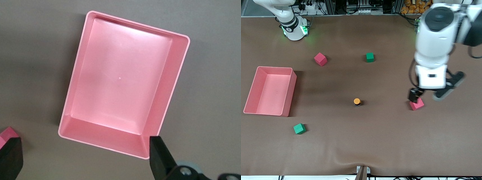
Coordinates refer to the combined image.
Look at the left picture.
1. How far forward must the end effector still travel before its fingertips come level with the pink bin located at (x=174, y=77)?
34.7 centimetres more.
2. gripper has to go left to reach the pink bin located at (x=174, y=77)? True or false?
false
